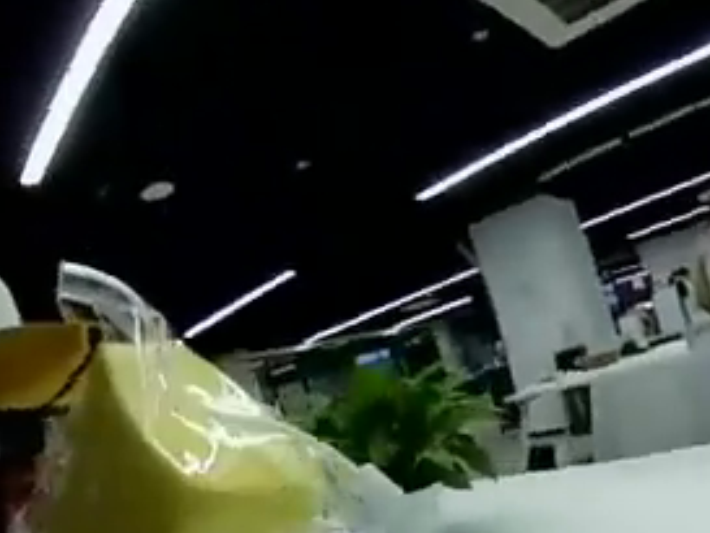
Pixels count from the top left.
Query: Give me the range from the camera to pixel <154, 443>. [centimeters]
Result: I'd say 10.8 cm.
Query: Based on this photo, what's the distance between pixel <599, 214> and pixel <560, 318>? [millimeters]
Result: About 1343 mm.
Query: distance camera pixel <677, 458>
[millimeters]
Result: Pixel <677, 458> sits about 870 mm away.
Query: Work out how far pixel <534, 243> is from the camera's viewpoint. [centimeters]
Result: I'd estimate 518.2 cm.
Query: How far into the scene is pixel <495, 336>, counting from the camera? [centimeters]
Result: Approximately 546.1 cm.
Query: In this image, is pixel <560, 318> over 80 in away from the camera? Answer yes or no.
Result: yes
